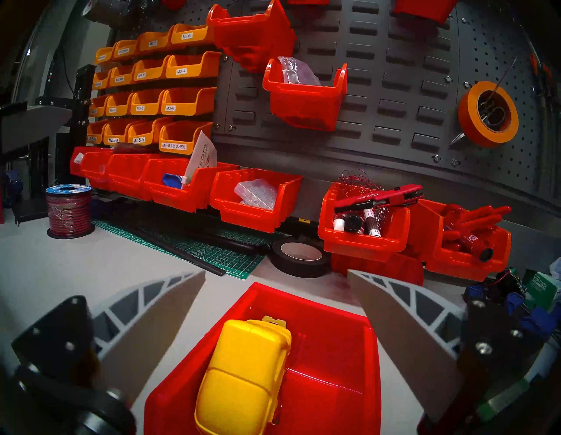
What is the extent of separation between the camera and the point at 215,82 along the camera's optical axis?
451mm

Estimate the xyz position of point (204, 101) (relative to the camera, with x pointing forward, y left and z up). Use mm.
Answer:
(412, 147, 231)

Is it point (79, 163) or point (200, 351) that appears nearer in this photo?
point (200, 351)

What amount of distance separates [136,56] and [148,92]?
109mm

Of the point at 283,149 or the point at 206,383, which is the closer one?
the point at 206,383

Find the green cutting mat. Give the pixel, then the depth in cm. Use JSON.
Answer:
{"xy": [194, 246], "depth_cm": 40.2}

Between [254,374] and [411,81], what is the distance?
483mm

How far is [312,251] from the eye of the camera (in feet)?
1.34

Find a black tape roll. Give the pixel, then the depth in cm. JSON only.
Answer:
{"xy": [299, 258], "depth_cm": 37.1}

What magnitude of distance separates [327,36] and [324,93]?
23.3 cm

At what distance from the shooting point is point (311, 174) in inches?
17.29

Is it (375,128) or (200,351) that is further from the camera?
(375,128)

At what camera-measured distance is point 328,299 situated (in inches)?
12.00

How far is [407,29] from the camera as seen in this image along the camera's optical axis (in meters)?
0.32

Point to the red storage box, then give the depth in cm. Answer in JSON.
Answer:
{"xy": [331, 349], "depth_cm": 16.8}

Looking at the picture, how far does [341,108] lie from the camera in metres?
0.39

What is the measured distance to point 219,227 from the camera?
516 mm

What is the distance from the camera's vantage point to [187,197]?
0.31m

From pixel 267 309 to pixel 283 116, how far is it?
0.830 feet

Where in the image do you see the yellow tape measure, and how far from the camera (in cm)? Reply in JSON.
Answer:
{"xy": [243, 373], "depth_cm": 9.5}

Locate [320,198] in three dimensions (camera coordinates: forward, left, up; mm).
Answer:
(409, -86, 33)
